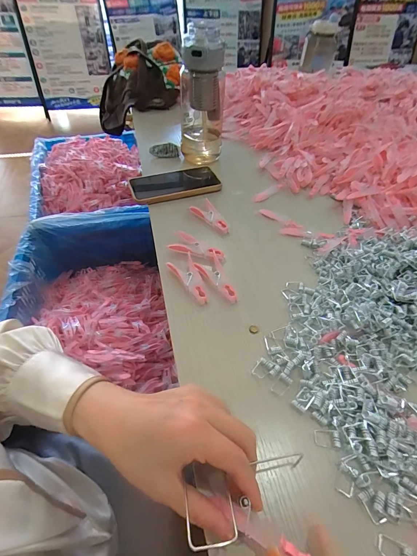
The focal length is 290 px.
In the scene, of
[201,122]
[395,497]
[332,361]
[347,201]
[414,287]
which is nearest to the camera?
[395,497]

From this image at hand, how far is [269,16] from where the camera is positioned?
1.979 metres

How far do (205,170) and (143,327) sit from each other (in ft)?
1.514

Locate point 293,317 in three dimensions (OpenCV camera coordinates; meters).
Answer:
(0.101, 0.047, 0.349)

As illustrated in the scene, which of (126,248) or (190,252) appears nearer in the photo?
(190,252)

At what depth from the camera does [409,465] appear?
248 millimetres

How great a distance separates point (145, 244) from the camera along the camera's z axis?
1056 millimetres

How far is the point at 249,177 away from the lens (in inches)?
22.08

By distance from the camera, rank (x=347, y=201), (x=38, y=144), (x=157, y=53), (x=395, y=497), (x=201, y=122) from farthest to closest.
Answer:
(x=38, y=144), (x=157, y=53), (x=201, y=122), (x=347, y=201), (x=395, y=497)

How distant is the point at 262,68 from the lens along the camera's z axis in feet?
2.715

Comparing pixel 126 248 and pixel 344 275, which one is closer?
pixel 344 275

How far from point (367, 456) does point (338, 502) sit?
0.044m

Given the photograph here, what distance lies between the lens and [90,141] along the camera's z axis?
4.156 ft

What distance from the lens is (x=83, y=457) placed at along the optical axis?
0.401 metres

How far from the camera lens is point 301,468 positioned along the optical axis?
0.827 ft

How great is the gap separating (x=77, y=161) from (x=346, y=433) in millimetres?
1241

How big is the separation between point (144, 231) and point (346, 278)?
76.2 centimetres

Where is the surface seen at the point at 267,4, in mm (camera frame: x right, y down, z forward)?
(397, -1826, 1956)

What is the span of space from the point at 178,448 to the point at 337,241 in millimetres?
351

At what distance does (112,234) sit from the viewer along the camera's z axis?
100.5cm

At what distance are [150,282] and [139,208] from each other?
25.5cm

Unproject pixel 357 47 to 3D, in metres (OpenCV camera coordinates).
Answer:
(1.082, -1.677, 2.127)
